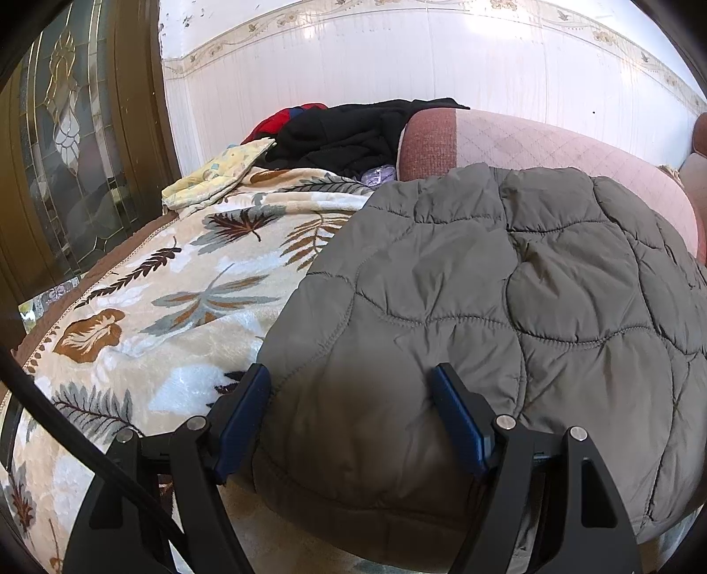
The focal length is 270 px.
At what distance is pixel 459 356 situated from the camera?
111 mm

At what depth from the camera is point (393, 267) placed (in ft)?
0.54

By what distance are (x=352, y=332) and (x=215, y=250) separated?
1.071 feet

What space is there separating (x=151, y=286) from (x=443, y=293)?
38.2 cm

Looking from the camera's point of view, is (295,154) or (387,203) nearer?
(387,203)

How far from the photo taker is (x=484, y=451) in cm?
6.1

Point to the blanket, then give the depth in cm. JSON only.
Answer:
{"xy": [146, 300], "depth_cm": 28.9}

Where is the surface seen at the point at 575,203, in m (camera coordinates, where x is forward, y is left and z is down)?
(0.145, -0.169, -0.071)

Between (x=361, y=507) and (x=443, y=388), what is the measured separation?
0.179ft

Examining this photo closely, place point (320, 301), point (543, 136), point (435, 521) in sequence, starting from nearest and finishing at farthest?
1. point (435, 521)
2. point (320, 301)
3. point (543, 136)

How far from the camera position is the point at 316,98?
2.020 ft

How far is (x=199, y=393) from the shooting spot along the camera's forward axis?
0.533 ft

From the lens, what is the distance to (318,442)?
0.304 ft

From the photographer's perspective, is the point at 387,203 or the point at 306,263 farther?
the point at 306,263

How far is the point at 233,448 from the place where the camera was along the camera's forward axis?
0.222 ft

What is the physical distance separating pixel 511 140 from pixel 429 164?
0.504ft

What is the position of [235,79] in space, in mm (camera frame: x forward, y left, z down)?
(618, 383, -712)

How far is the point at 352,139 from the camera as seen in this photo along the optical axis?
1.645ft
